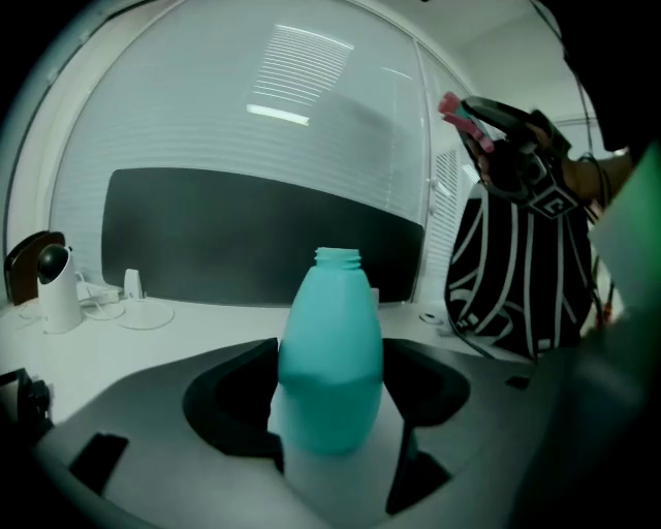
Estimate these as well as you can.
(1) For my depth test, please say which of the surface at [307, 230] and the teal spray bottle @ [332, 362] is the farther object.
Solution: The surface at [307, 230].
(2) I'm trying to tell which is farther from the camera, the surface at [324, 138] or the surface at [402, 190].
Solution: The surface at [402, 190].
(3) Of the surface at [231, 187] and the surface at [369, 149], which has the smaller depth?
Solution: The surface at [231, 187].
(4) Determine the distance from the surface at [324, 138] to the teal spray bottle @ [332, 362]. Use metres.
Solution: 0.453 m.
